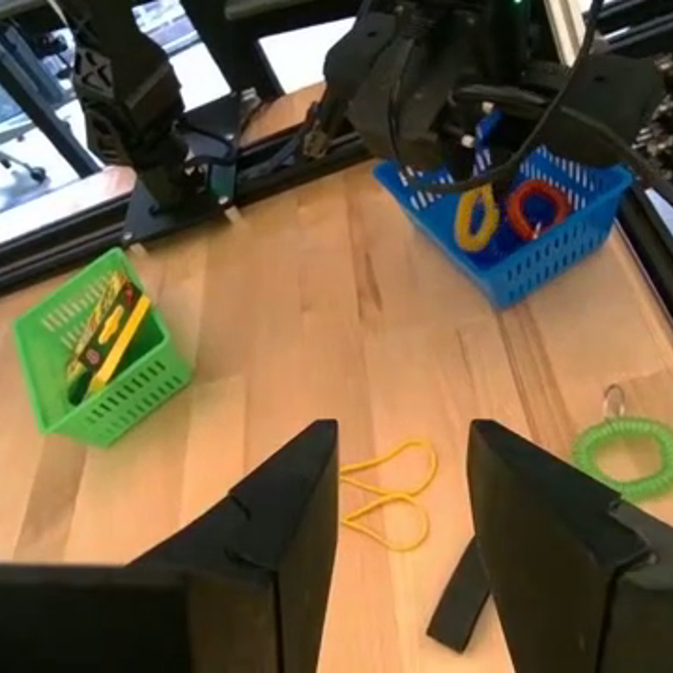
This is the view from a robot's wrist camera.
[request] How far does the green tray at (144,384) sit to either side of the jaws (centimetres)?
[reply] Left by 16.0 centimetres
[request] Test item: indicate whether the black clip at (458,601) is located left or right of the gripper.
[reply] Right
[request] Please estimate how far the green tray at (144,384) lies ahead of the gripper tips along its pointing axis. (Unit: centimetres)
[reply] 31.4 centimetres
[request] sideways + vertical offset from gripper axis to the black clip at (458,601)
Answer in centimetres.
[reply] Right by 4.6 centimetres, then down by 17.0 centimetres
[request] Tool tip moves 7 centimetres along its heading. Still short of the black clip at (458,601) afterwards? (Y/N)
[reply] Y
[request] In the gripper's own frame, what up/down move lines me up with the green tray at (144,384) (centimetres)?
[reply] Down by 12.7 centimetres
